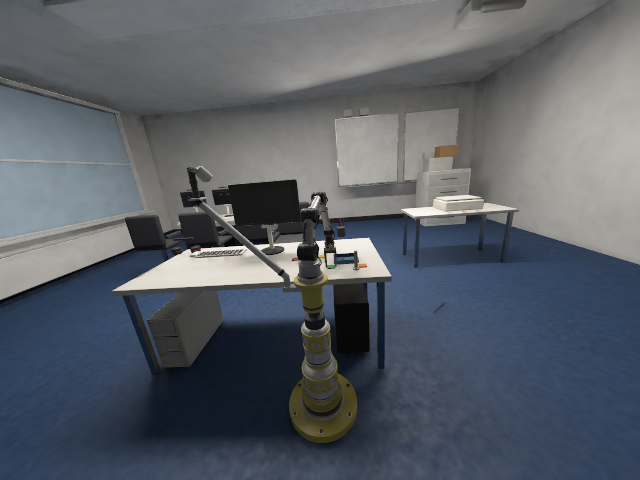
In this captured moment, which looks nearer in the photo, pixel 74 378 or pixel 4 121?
pixel 74 378

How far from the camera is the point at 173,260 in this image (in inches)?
79.04

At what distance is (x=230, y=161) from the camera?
6.203 meters

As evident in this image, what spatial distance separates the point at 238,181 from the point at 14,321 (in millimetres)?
4706

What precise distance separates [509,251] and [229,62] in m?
5.324

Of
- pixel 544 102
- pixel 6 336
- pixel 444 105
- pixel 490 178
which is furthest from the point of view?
pixel 444 105

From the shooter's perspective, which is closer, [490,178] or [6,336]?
[6,336]

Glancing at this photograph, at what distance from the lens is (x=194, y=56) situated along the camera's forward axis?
3.368 meters

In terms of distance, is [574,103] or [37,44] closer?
[37,44]

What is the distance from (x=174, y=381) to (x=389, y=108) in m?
6.556

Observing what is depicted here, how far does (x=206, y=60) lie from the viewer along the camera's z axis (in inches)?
138.08

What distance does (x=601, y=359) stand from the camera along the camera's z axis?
61.53 inches

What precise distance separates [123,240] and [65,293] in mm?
1658

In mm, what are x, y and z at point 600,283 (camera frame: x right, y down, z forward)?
(3046, 472, 2447)

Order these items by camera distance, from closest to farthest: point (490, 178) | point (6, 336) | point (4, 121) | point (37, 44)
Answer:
point (6, 336) < point (37, 44) < point (4, 121) < point (490, 178)

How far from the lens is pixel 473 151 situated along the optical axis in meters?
5.801

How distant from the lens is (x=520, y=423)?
1.229 m

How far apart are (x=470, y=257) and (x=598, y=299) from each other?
130.5 centimetres

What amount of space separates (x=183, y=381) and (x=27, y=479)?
73.5 centimetres

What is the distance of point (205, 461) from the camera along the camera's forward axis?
1178mm

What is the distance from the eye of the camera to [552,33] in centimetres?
356.4

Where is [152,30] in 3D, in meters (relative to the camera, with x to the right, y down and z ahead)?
(-1.873, -2.342, 2.519)

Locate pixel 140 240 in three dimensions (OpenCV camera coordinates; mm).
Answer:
(-2674, 7, 3356)
